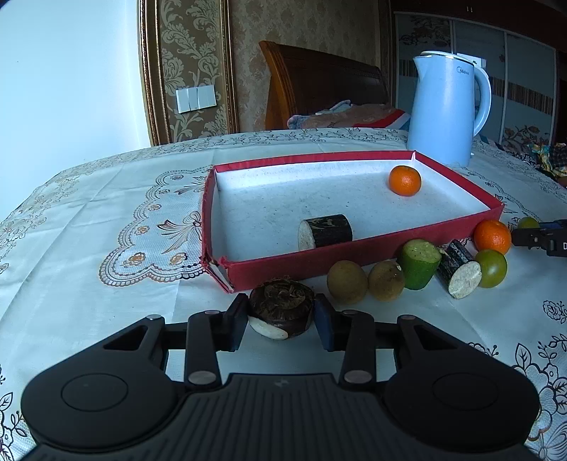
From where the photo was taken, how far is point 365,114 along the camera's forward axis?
141.5cm

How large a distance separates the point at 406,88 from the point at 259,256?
3.85 meters

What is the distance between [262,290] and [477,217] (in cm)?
22.7

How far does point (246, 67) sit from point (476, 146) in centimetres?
101.7

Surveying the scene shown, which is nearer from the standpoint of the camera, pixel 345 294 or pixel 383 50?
pixel 345 294

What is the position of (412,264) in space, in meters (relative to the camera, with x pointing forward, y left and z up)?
(0.177, -0.097, -0.020)

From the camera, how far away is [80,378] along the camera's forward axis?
1.88 inches

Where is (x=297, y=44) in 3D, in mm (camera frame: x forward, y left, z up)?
(1261, -100, 1124)

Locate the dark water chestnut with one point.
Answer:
[281,308]

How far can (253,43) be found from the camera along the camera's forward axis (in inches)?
40.43

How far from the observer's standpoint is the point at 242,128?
1.18 metres

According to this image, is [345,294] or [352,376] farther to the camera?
[345,294]

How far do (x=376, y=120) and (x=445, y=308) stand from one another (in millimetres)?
1491

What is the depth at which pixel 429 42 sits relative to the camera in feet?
7.92

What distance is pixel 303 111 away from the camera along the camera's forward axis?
4.157 ft

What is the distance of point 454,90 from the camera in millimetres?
374

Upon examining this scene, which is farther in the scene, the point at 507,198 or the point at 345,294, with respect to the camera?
the point at 507,198

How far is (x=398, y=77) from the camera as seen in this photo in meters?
2.93
